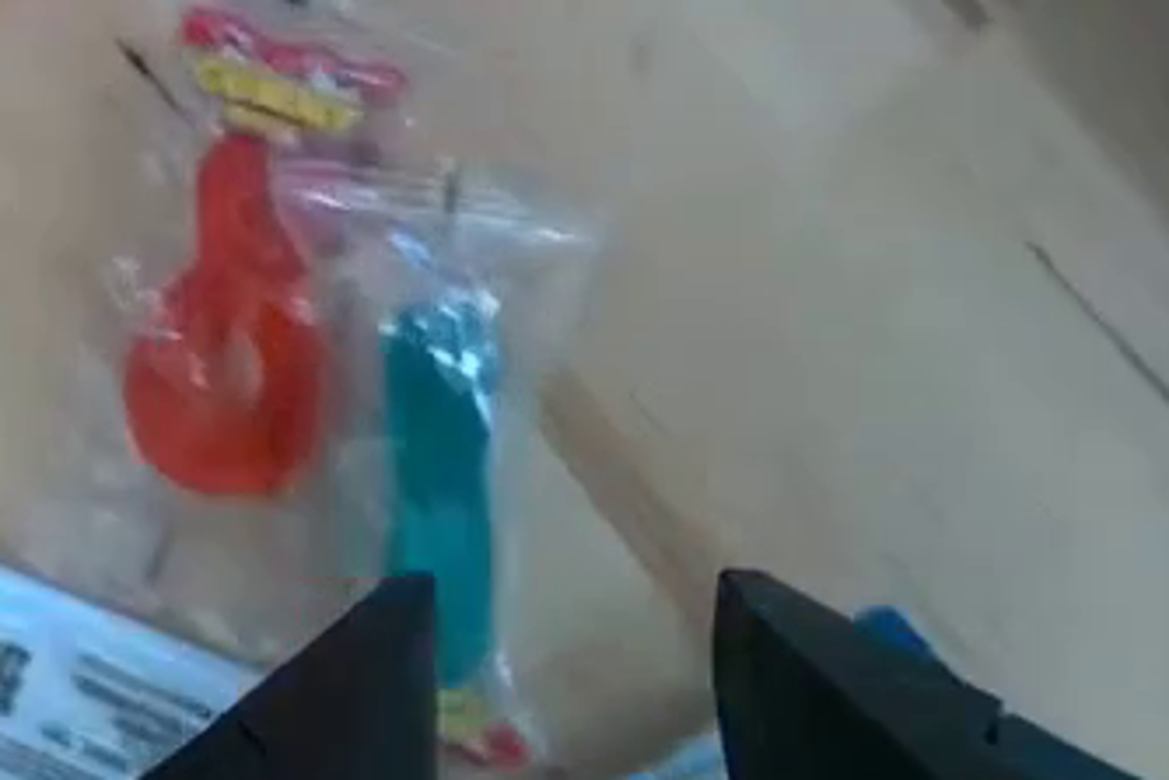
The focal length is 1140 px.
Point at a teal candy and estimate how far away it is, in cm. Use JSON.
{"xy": [442, 355], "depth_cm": 13.0}
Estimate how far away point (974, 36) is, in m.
0.13
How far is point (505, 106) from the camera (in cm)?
13.7
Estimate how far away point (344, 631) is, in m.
0.09
